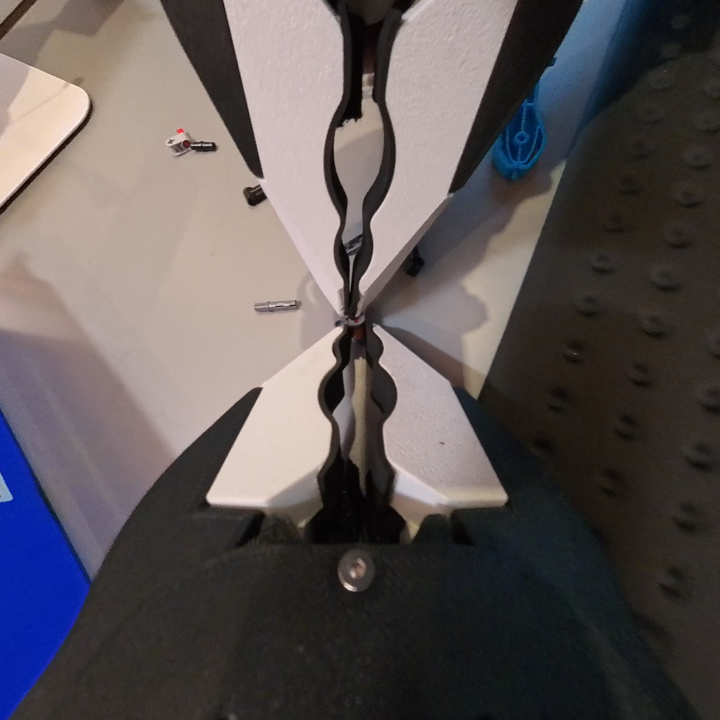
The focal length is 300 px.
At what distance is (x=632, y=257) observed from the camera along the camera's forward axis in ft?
0.428

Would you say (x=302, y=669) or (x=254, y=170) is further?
(x=254, y=170)

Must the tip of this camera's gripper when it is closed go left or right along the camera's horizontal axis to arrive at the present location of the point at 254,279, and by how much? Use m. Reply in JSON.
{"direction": "left", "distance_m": 0.061}

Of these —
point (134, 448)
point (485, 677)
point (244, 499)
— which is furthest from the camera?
point (134, 448)

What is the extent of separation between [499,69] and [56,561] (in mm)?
241

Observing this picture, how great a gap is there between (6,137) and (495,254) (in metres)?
0.374

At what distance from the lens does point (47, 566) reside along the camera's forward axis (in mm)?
132

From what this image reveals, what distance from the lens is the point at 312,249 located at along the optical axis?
0.343 feet

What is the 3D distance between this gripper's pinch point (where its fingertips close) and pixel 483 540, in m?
0.110

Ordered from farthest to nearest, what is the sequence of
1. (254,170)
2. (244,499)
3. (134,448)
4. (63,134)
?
(63,134) → (134,448) → (254,170) → (244,499)

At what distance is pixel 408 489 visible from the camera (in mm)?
67

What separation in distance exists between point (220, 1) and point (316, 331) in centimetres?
11.6

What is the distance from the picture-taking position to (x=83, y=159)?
0.728 ft

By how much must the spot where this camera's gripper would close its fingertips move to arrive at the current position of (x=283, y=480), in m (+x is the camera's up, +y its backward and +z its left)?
(-0.042, 0.085, 0.017)

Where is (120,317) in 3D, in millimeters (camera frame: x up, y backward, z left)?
(26, -181, 143)

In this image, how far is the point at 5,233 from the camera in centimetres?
21.2

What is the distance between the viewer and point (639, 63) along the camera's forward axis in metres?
0.158

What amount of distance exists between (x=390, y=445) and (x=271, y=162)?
0.276 ft

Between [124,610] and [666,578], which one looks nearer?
[124,610]

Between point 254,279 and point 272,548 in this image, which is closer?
point 272,548

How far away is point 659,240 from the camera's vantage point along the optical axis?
130mm

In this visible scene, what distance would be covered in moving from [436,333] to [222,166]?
0.182 meters

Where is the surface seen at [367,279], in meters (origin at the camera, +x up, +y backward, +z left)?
(0.030, -0.114, -0.003)

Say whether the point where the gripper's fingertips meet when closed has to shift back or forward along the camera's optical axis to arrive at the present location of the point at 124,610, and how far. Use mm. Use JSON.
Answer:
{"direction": "back", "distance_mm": 104}

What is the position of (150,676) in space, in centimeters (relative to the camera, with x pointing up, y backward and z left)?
(-4.1, -3.9, 2.7)

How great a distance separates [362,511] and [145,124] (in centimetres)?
30.3

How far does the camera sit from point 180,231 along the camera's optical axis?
19.2cm
